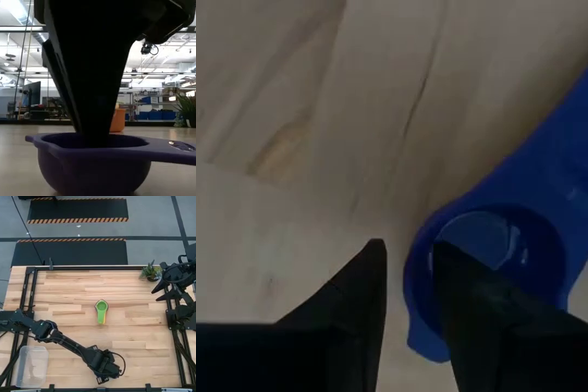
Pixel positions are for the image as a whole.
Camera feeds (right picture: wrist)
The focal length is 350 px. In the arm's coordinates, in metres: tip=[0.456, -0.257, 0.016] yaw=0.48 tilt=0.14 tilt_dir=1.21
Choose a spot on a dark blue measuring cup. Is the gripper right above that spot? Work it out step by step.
Dark blue measuring cup: pixel (556, 207)
Spot straight below the gripper: (414, 257)
Error right in the image ≈ 0.043 m
Error up in the image ≈ 0.016 m
Image right, in the arm's axes = (cos(yaw), sin(yaw)) = (cos(0.48), sin(0.48)) = (0.887, 0.462)
Image up, in the arm's axes = (-sin(yaw), cos(yaw)) = (-0.462, 0.887)
Move = error right * image right + error up * image up = 0.043 * (0.887, 0.462) + 0.016 * (-0.462, 0.887) = (0.031, 0.034) m
Goal = tip + move = (0.456, -0.257) + (0.031, 0.034) = (0.487, -0.223) m
Distance to move = sqrt(0.031^2 + 0.034^2) = 0.046 m
Lined up (within 0.02 m)? 0.046 >= 0.02, so no
